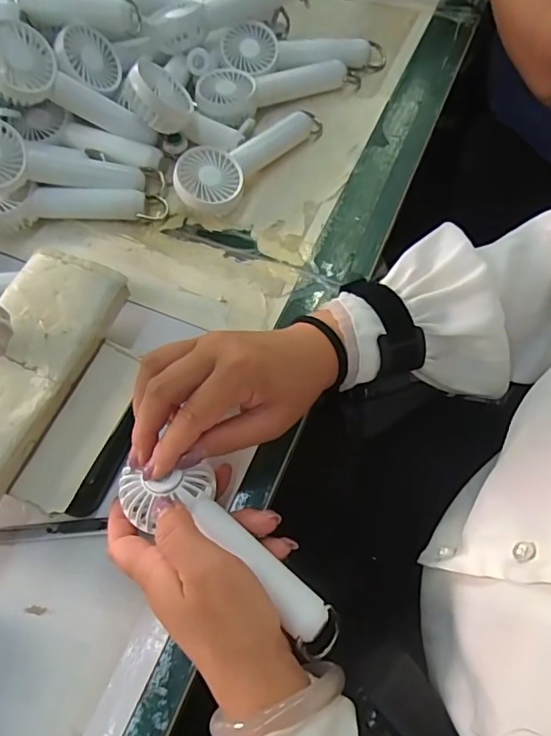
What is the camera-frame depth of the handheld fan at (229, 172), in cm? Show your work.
Edge pixels: (188, 210), (303, 110)
Actual size across the line of sight ~ 13.5 cm
Size in the image = sqrt((303 - 188)**2 + (210 - 110)**2) = 152 px
Focal length ~ 500 px
Depth = focal length * actual size / size in the image = 500 * 13.5 / 152 = 44.4 cm
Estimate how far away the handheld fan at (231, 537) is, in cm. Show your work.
Edge pixels: (123, 467), (338, 628)
Actual size across the line of sight ~ 15.9 cm
Size in the image = sqrt((338 - 123)**2 + (628 - 467)**2) = 269 px
Depth = focal length * actual size / size in the image = 500 * 15.9 / 269 = 29.6 cm
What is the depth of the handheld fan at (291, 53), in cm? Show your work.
Edge pixels: (220, 51), (377, 44)
Actual size across the line of sight ~ 15.7 cm
Size in the image = sqrt((377 - 220)**2 + (51 - 44)**2) = 157 px
Depth = focal length * actual size / size in the image = 500 * 15.7 / 157 = 50.0 cm
